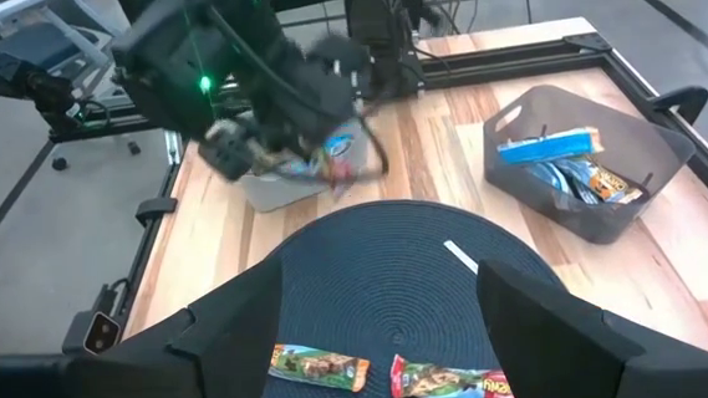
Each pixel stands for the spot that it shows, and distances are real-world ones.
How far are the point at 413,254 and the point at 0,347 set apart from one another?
1762mm

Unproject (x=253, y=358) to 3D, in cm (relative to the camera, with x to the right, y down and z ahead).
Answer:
(-2.1, 3.3, 8.1)

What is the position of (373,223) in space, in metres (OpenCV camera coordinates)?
(0.026, 0.032, 0.534)

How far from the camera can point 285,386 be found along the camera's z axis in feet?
1.326

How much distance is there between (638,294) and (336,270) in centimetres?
32.8

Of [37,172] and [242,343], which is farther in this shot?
[37,172]

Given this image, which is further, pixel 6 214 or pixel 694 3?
pixel 694 3

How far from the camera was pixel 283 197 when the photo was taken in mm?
556

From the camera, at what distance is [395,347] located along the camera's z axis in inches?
16.49

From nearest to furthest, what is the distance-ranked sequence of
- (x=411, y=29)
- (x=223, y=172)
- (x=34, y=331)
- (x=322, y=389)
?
(x=223, y=172), (x=322, y=389), (x=411, y=29), (x=34, y=331)

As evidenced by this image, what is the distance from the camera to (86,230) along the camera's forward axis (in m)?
1.802

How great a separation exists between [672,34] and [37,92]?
2.926 m

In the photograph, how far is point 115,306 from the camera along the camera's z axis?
48.2 cm

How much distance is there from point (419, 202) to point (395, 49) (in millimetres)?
280

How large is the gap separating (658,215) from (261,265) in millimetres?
553

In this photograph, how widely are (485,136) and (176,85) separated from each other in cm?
38.4

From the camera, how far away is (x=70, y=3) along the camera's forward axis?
190.3 cm

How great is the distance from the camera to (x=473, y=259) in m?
0.478

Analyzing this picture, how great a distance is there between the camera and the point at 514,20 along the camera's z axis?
2572 mm

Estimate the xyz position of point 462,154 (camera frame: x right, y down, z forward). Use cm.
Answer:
(15.9, -6.5, 60.1)

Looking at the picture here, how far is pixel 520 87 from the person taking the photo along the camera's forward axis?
2.273 feet

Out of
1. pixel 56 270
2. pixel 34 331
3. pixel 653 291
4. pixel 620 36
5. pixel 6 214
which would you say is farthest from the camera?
pixel 620 36
